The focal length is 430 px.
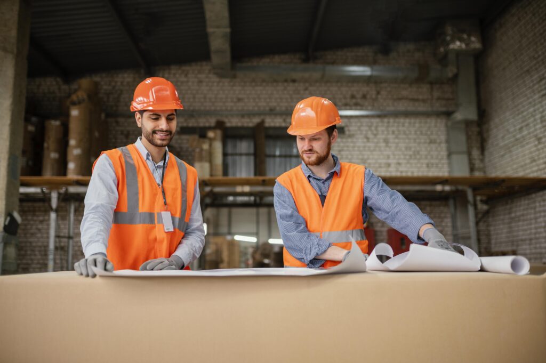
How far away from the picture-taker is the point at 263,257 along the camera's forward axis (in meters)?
11.0

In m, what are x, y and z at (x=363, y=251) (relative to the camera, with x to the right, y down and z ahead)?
(0.52, 0.40, 2.45)

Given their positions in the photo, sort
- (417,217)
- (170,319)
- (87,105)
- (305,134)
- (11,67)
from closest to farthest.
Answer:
(170,319) → (417,217) → (305,134) → (11,67) → (87,105)

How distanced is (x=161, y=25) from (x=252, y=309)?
10.0m

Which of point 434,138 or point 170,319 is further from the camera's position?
point 434,138

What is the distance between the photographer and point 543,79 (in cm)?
991

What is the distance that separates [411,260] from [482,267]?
0.85 ft

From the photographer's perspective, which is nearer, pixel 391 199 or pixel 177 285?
pixel 177 285

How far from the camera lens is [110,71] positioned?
40.9ft

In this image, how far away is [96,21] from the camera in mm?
9453

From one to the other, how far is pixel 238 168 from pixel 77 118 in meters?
4.45

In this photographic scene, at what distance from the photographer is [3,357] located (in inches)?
43.6

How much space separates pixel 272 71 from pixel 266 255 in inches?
198

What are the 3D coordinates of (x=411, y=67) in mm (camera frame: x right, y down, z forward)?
(3906, -3194, 12023)

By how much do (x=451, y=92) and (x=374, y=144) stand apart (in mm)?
2911

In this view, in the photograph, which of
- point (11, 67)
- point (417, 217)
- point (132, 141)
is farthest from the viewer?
point (132, 141)

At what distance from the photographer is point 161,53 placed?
11617 mm

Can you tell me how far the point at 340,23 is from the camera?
442 inches

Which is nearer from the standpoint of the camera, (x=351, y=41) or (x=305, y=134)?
(x=305, y=134)

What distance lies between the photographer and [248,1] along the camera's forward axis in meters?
9.40

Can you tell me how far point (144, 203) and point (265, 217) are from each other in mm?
10002

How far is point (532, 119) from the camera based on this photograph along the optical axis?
10.3 meters

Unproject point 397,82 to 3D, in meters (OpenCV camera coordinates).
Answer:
(3.75, -2.97, 12.87)
